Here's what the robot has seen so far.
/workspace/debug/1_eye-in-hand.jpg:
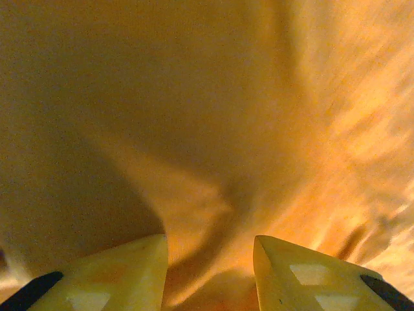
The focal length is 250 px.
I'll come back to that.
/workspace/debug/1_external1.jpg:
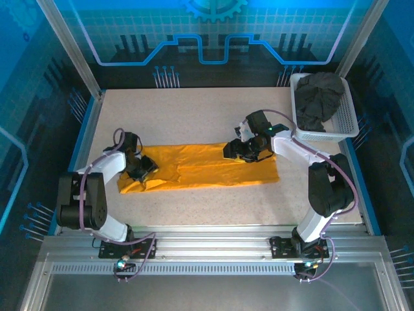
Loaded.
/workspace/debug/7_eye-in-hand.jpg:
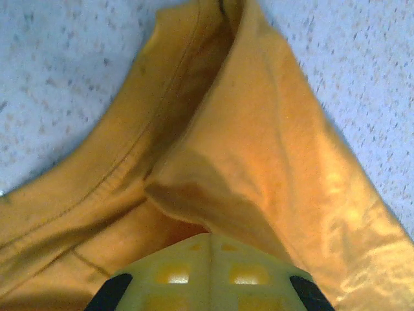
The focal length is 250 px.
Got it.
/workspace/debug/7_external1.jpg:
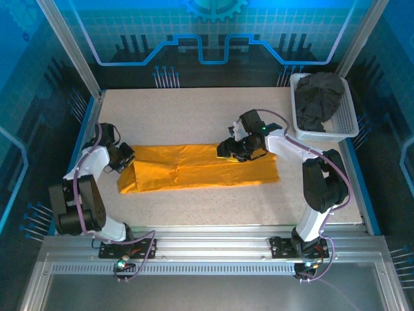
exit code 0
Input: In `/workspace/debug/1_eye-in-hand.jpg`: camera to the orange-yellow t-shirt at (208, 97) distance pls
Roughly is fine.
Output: 79 millimetres
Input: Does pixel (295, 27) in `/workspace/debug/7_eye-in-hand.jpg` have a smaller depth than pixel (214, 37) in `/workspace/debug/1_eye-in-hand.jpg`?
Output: nope
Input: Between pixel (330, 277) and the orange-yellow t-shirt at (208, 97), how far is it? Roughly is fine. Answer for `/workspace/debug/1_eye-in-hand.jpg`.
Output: 61 millimetres
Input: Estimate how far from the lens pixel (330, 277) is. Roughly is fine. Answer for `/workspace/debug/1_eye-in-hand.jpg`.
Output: 66 millimetres
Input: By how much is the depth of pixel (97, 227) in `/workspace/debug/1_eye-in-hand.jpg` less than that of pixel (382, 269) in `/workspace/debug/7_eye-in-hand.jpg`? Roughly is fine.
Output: 163 millimetres
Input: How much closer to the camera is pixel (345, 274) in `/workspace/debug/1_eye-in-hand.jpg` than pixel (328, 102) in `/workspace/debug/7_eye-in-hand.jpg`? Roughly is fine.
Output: 110 millimetres
